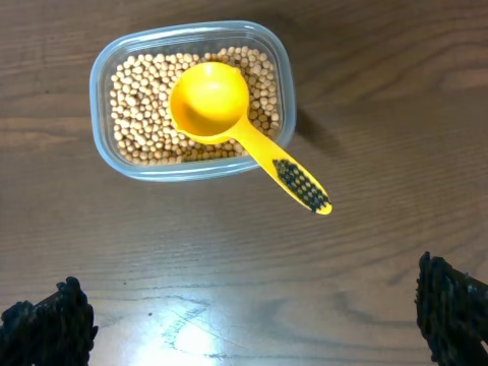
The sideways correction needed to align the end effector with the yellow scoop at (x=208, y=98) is 0.027 m to the left.
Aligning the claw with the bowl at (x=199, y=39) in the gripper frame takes 0.035 m to the left and 0.065 m up.
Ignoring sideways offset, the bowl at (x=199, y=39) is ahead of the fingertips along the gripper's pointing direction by 0.217 m.
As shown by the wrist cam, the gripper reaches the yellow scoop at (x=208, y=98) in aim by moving up.
